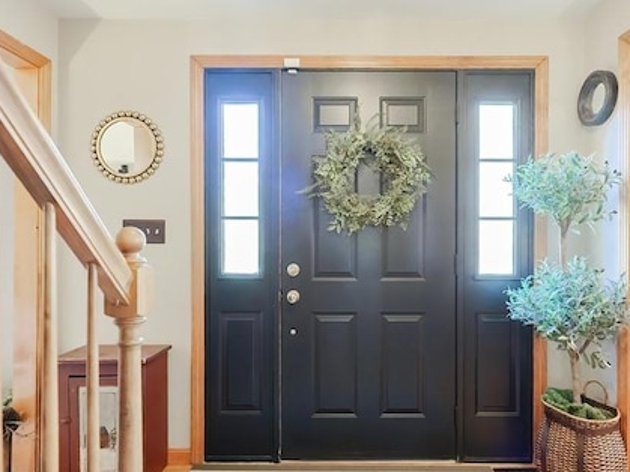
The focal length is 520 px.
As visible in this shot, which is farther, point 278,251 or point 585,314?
point 278,251

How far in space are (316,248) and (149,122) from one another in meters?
1.13

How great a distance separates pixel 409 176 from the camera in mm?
2683

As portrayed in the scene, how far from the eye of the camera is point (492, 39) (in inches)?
109

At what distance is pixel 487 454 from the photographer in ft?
8.97

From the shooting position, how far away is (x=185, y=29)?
286cm

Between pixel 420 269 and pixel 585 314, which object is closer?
pixel 585 314

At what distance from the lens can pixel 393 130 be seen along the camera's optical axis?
9.08 ft

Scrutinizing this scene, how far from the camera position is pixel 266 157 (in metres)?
2.82

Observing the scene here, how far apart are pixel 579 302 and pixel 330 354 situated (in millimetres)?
1281

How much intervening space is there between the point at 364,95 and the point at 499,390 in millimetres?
1764

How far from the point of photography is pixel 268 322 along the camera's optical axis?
2815mm

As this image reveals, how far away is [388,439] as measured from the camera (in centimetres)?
278

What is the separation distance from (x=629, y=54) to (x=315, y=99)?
5.01 feet

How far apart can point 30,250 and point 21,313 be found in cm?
32

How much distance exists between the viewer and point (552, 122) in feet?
8.98

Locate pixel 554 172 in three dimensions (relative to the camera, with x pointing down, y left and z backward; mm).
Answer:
(-294, -1102, -2327)

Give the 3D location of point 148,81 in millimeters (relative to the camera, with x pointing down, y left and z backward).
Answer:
(-835, 902, -2868)

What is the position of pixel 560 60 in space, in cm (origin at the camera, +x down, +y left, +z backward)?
(-95, -133, -274)

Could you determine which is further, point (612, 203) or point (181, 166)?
point (181, 166)

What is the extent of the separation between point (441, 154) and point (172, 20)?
163cm
